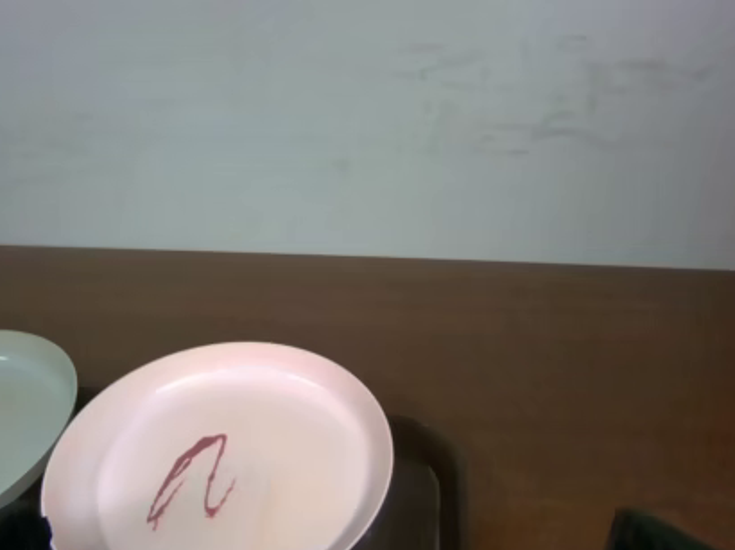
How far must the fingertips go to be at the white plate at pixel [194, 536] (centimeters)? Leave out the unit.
22.5

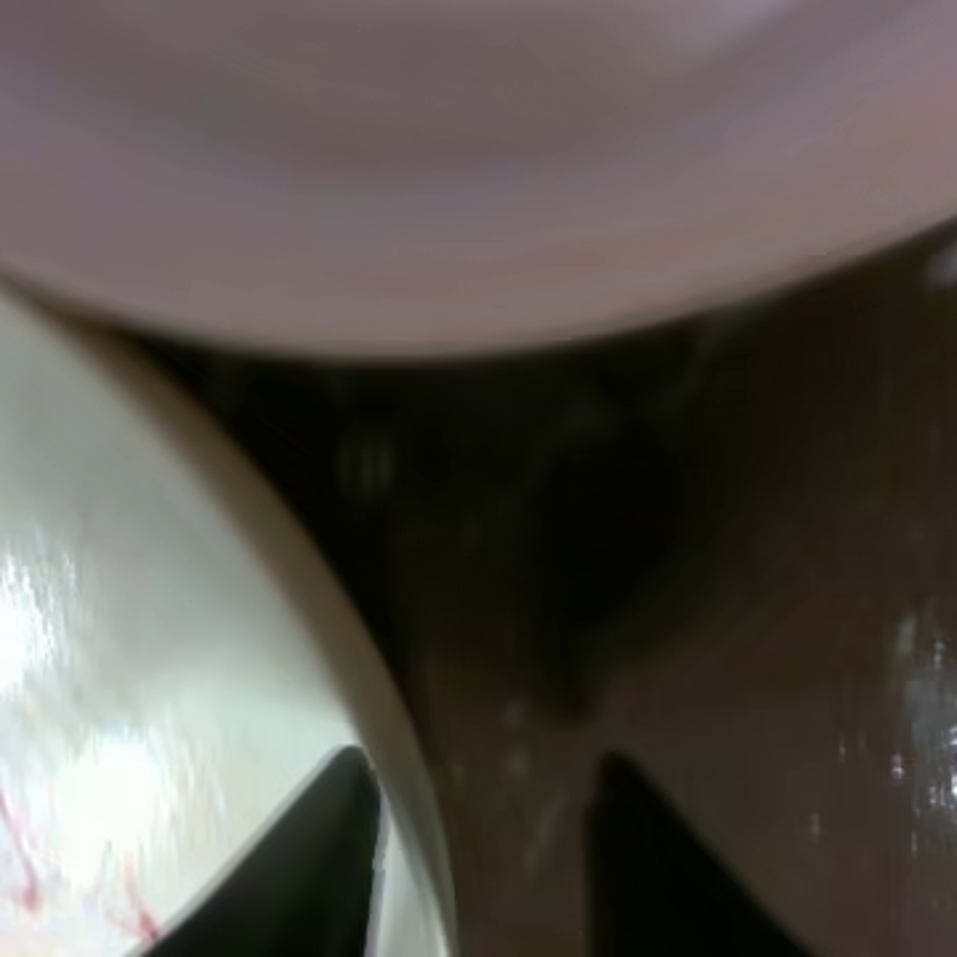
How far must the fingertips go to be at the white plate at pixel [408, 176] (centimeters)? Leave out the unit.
6.6

